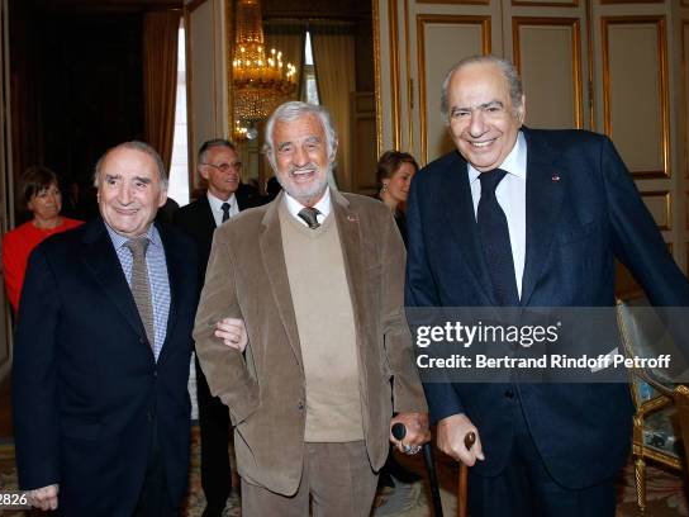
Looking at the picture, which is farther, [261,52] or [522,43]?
[261,52]

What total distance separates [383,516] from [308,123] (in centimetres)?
209

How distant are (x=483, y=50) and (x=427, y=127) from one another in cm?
86

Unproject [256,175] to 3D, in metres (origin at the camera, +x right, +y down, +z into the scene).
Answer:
(-1.30, -1.22, 10.40)

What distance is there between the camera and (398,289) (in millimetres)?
2042

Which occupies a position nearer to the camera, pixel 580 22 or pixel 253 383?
pixel 253 383

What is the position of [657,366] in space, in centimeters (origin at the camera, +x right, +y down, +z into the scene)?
(137, 47, 312)

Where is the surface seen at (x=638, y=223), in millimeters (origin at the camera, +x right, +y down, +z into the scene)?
(676, -80, 1637)

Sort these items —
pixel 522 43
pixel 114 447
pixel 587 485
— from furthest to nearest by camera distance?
pixel 522 43 > pixel 114 447 > pixel 587 485

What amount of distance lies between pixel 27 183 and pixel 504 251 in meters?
3.49

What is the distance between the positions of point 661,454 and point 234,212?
232 centimetres

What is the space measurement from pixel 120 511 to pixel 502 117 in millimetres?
1465

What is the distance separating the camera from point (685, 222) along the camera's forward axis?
6.47 meters

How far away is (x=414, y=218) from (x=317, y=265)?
31cm

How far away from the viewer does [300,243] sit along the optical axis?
202cm

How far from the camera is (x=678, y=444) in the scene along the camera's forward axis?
123 inches

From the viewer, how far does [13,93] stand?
8647mm

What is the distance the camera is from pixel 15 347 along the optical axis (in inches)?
75.7

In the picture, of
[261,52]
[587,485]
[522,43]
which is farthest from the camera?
[261,52]

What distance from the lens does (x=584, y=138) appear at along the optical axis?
173 centimetres

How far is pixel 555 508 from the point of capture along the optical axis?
5.47ft

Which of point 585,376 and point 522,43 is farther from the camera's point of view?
point 522,43

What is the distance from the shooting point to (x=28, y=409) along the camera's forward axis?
1.90 m
